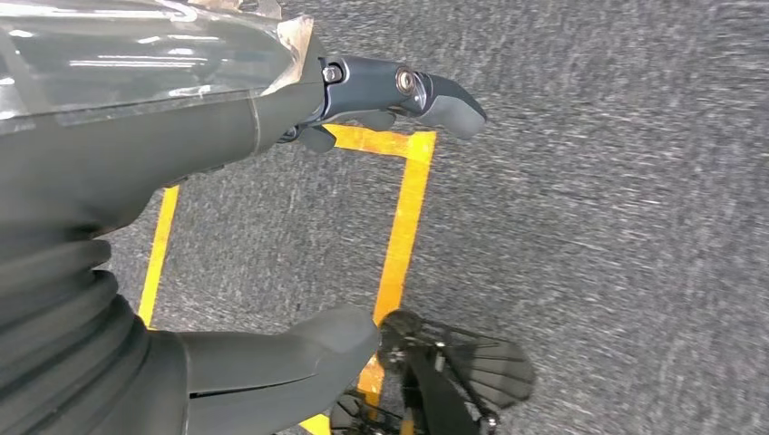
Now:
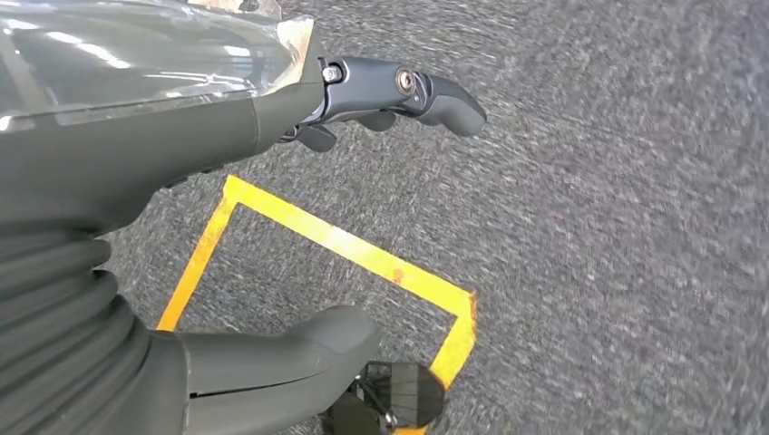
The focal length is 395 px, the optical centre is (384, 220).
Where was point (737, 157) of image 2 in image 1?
out of view
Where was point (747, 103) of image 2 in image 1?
out of view
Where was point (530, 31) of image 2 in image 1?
out of view
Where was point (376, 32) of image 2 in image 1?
out of view
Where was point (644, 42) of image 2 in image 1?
out of view
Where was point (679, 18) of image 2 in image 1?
out of view
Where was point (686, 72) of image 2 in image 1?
out of view
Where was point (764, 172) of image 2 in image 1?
out of view
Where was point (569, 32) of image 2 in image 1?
out of view
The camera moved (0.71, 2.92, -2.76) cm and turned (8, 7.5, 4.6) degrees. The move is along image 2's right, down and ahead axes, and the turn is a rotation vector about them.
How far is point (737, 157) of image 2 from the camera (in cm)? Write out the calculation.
In image 1: out of view, so can't triangulate
Depth by eye: about 35.2 cm
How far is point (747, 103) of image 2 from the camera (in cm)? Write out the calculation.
In image 1: out of view, so can't triangulate
Depth by eye: about 35.5 cm
